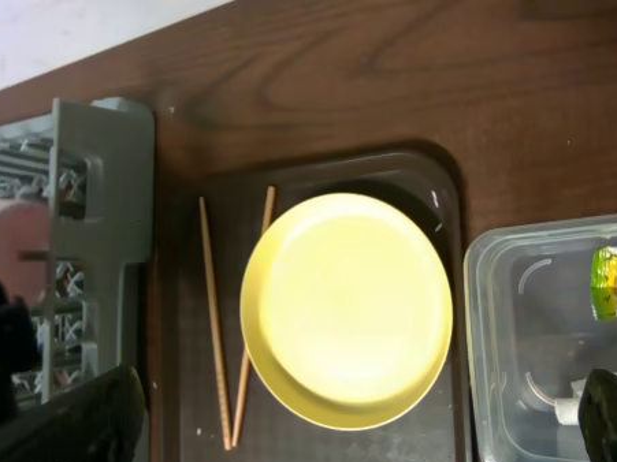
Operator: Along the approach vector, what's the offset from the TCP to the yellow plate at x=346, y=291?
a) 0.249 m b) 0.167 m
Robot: a)
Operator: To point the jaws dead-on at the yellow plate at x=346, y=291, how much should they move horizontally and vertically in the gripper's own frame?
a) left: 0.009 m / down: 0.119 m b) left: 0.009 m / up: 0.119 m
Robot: a)
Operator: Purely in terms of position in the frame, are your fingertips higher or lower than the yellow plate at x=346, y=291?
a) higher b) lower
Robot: b)
